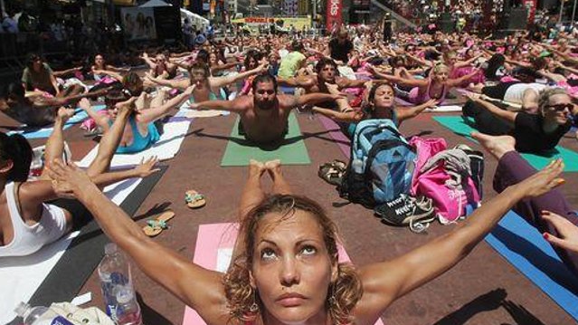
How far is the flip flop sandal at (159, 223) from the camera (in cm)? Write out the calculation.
Edges: (144, 233), (174, 212)
Physical size ≈ 36.9 cm
Size in pixels = √((174 - 144)² + (233 - 212)²) = 37 px
Focal length ≈ 410 px
Depth = focal length × physical size / size in pixels = 410 × 36.9 / 37 = 408.9 cm
